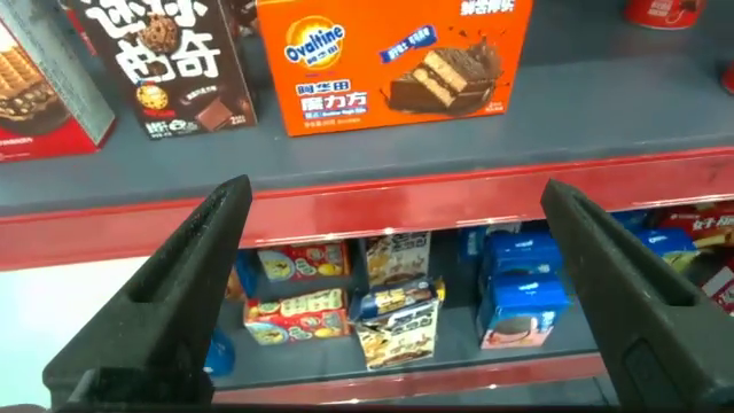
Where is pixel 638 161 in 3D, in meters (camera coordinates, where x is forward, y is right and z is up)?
(0.268, 0.194, 0.036)

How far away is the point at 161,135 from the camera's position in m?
0.309

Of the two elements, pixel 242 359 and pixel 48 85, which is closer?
pixel 48 85

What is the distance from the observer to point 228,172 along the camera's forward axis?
28.1 cm

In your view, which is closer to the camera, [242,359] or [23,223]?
[23,223]

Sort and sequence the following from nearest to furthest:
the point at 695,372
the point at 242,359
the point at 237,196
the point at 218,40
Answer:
the point at 695,372 < the point at 237,196 < the point at 218,40 < the point at 242,359

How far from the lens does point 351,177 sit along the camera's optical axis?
0.273 meters

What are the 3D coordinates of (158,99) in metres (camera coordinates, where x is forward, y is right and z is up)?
(0.285, -0.158, 0.085)

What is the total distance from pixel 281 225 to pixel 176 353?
0.196 metres

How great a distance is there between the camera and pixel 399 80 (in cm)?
27.3

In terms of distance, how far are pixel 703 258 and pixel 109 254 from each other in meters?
0.846

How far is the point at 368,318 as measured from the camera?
1.558 feet

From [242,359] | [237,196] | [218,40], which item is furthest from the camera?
[242,359]

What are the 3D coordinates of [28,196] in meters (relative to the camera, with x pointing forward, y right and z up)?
(0.281, -0.255, 0.011)

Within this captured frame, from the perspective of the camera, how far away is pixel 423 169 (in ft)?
0.899

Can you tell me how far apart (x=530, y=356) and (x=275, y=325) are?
1.302ft

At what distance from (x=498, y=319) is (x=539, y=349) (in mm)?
126

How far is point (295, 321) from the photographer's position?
1.867ft

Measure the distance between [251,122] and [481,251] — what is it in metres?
0.473

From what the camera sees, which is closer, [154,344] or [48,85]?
[154,344]

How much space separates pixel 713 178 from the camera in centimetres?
27.3

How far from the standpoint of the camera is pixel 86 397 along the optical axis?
0.061 metres

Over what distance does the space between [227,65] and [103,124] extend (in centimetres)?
13.1
